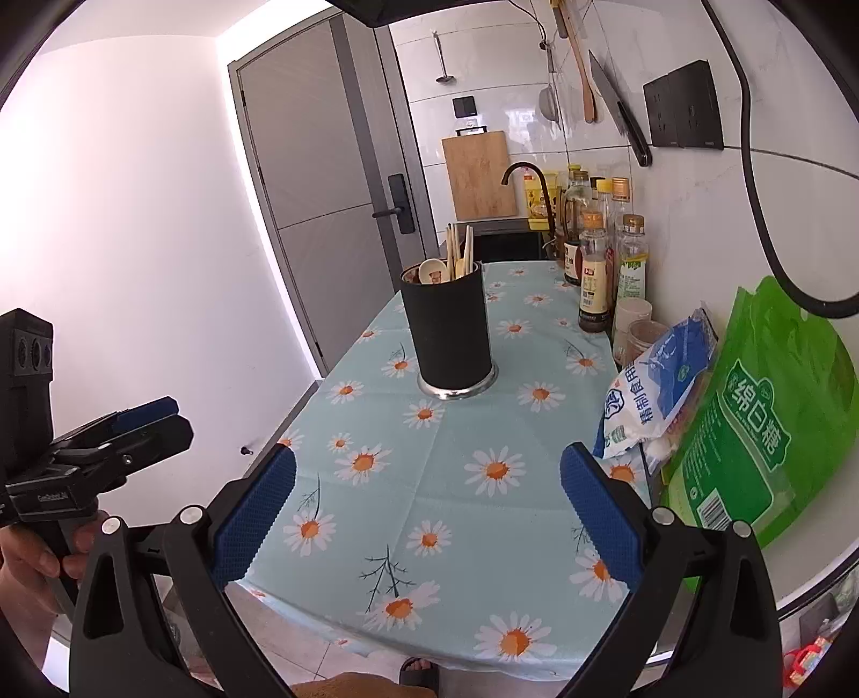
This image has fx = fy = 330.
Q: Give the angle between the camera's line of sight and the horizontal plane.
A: Approximately 30 degrees.
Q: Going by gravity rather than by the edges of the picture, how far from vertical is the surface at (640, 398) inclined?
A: Approximately 38 degrees.
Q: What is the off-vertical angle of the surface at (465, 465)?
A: Approximately 90 degrees.
